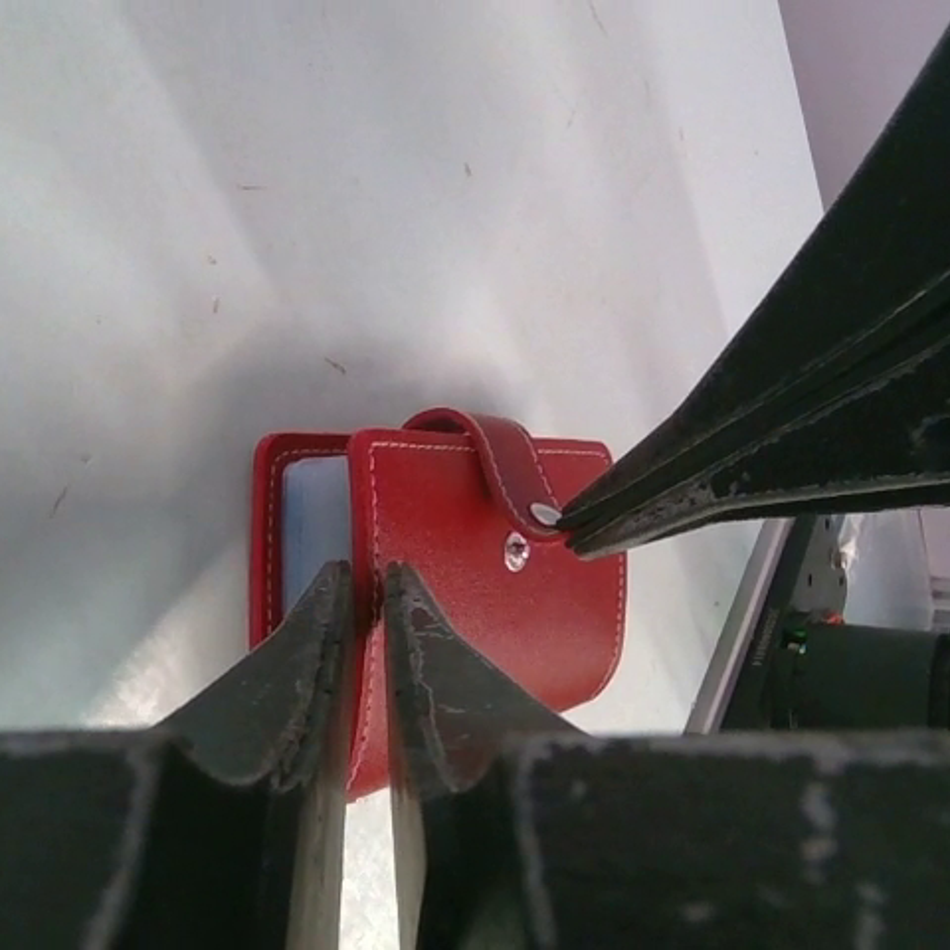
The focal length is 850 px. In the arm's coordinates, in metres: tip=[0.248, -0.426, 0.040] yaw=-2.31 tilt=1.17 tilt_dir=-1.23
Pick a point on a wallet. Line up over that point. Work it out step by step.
Wallet: pixel (438, 493)
Spot straight below the gripper: (256, 575)
Offset right in the image ~ 0.022 m
Offset up in the image ~ 0.016 m
Image right, in the arm's axes = (cos(yaw), sin(yaw)) = (cos(-2.31), sin(-2.31)) = (-0.674, -0.739)
Image up, in the arm's axes = (-sin(yaw), cos(yaw)) = (0.739, -0.674)
Move = offset right * image right + offset up * image up = 0.022 * (-0.674, -0.739) + 0.016 * (0.739, -0.674) = (-0.003, -0.027) m
Target = tip + move = (0.248, -0.426) + (-0.003, -0.027) = (0.245, -0.453) m
Length of the move = sqrt((-0.003)**2 + (-0.027)**2) = 0.027 m
Lined up to begin with (within 0.02 m)? 0.027 >= 0.02, so no
